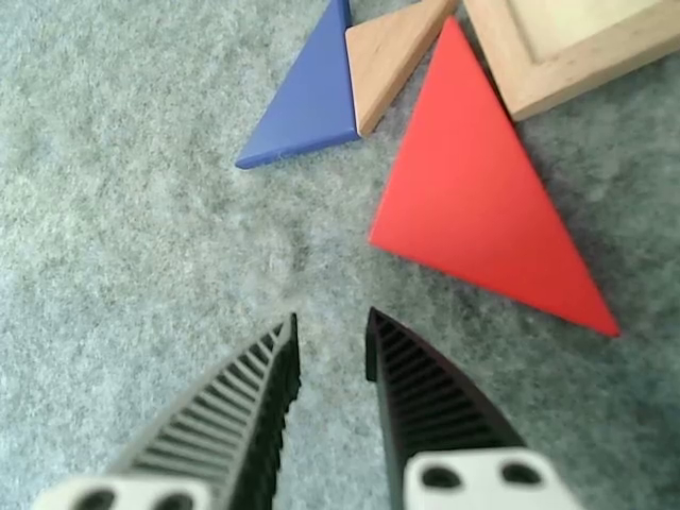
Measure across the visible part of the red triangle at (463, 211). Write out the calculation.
Physical span ~ 3.8 cm
Edge pixels: (391, 251), (535, 174)
Apparent span = sqrt((535 - 391)**2 + (251 - 174)**2) = 163 px
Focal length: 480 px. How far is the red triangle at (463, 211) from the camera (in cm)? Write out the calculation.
Distance = focal length * physical span / apparent span = 480 * 3.8 / 163 = 11.2 cm
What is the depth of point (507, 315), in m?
0.12
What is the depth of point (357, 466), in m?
0.13
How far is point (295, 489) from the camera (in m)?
0.14
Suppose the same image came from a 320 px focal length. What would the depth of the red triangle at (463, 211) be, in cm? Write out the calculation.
Distance = focal length * physical span / apparent span = 320 * 3.8 / 163 = 7.5 cm
